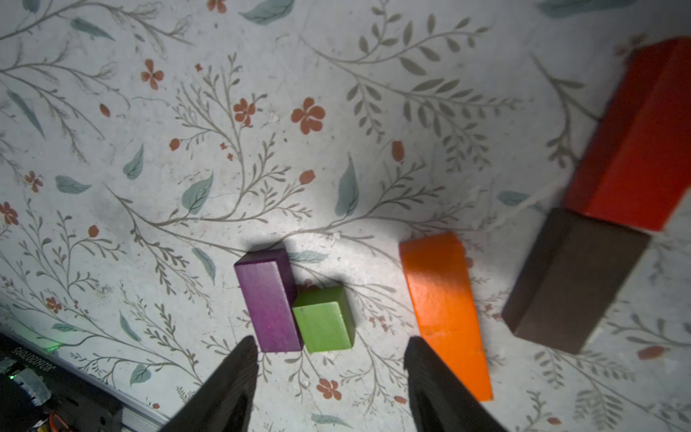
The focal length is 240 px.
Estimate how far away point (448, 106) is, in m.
0.110
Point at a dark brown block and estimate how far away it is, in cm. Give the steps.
Location: (586, 252)
Edge pixels: (541, 344), (602, 221)
Size in the image = √((602 − 541)² + (344 − 221)²) = 137 px
Real size ≈ 5.9 cm
Depth = focal length × real size ÷ size in the image = 240 × 5.9 ÷ 137 = 10.3 cm
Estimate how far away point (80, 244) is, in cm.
18.2
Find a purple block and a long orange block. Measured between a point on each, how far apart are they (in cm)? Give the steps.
Purple block: pixel (262, 269), depth ≈ 13.8 cm
Long orange block: pixel (433, 257), depth ≈ 11.6 cm
Difference across the image ≈ 8.9 cm
Depth difference = 13.8 − 11.6 = 2.2 cm
Straight-line distance = √(difference across the image² + depth difference²) = √(8.9² + 2.2²) = 9.2 cm
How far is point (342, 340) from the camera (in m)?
0.140
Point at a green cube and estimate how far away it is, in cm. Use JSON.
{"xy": [322, 312], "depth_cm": 13.7}
